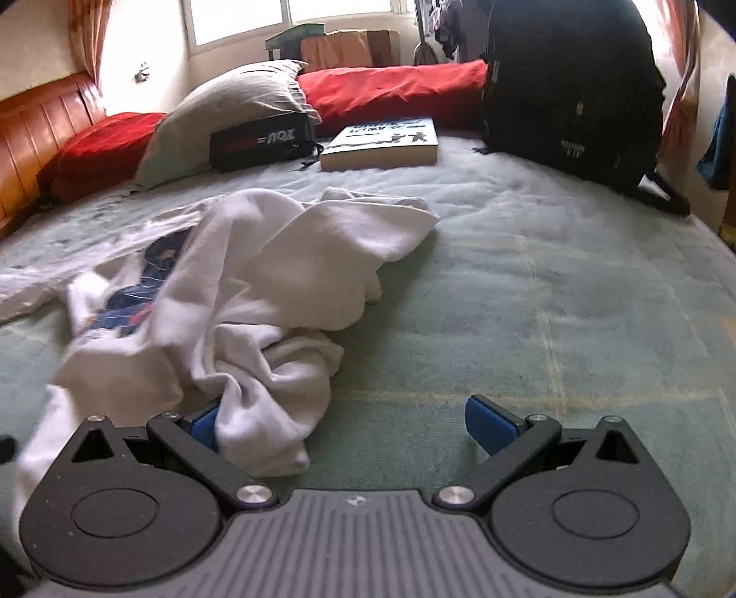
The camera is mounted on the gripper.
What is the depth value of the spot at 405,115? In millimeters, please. 657 mm
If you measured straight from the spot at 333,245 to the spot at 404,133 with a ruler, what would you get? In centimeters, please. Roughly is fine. 47 cm
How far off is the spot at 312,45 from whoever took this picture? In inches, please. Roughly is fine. 54 in
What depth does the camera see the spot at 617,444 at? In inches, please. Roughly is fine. 3 in
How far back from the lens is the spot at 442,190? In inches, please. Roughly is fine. 15 in
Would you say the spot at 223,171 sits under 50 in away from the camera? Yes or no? Yes
